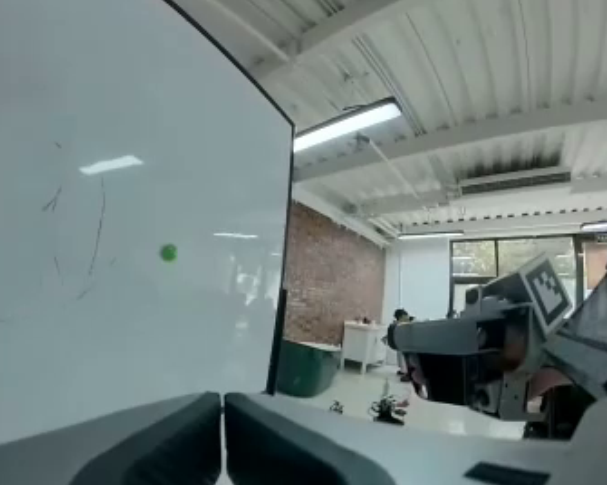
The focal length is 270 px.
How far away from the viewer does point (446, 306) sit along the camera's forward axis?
5669mm

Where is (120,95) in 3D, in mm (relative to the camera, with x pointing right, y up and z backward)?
(-296, 262, -364)

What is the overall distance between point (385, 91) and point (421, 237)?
13.614 ft

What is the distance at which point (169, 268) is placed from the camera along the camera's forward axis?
46.7 cm

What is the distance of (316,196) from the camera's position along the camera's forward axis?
4762 mm

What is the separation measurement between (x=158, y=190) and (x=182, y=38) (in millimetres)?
373

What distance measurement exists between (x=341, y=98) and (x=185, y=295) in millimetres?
2682

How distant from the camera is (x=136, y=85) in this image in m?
0.394

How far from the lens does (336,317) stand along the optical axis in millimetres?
5388

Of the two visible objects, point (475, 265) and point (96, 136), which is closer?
point (96, 136)

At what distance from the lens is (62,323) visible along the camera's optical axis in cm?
27.5

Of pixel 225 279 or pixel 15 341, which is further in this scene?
pixel 225 279

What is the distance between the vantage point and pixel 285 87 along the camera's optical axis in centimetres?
241.8

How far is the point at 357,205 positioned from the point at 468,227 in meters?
2.313

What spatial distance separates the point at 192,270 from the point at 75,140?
33.0 cm

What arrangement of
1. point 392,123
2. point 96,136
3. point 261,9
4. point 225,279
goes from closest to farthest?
1. point 96,136
2. point 225,279
3. point 261,9
4. point 392,123

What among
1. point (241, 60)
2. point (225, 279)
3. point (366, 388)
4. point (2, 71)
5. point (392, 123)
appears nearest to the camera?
point (2, 71)

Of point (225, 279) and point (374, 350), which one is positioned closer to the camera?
point (225, 279)

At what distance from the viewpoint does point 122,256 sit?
1.226ft

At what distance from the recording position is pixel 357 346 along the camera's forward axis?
5612 mm

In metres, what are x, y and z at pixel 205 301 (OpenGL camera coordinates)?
(-0.209, -0.130, -0.559)

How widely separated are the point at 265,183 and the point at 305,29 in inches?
68.60

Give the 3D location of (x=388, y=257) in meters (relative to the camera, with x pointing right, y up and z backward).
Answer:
(1.888, -0.330, -6.201)
